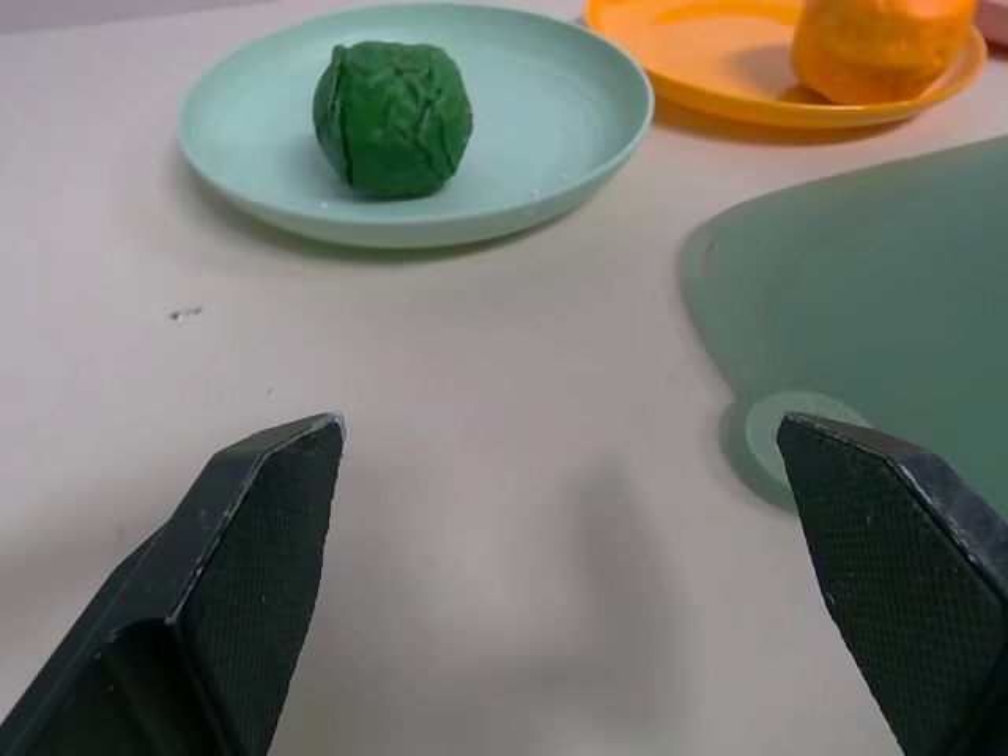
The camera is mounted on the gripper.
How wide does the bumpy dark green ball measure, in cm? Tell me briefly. Just about 5.8 cm.
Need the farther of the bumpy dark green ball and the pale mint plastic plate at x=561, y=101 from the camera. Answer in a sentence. The farther one is the pale mint plastic plate.
